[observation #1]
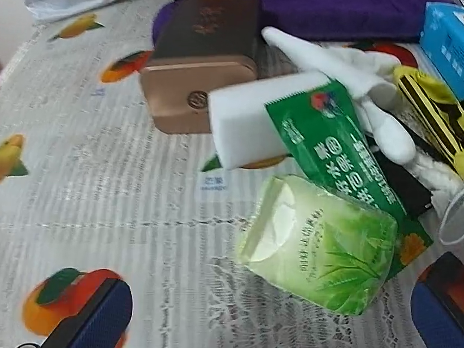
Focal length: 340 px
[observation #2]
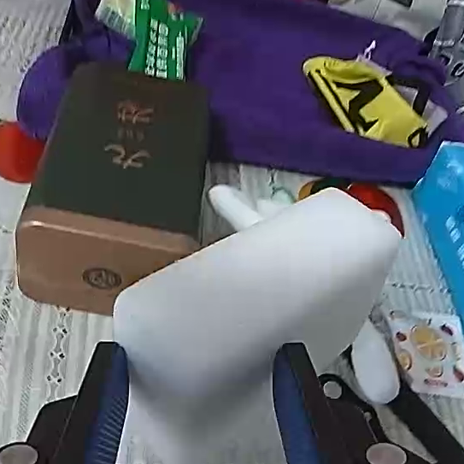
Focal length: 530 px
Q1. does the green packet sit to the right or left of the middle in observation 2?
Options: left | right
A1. left

